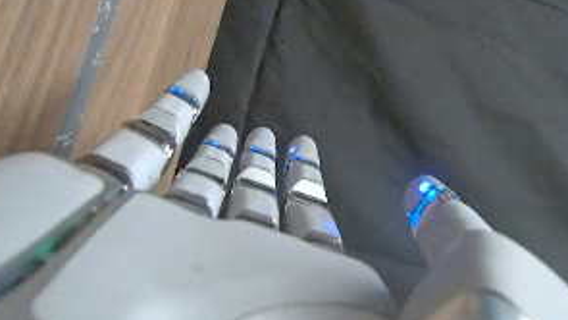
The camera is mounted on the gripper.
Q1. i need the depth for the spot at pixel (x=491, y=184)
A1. 52.4 cm

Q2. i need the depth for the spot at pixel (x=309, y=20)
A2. 52.2 cm

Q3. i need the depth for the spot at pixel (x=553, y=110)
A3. 54.1 cm

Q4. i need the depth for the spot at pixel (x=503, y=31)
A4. 54.6 cm

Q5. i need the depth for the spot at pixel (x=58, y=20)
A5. 18.3 cm

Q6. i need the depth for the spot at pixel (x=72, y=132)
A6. 22.5 cm

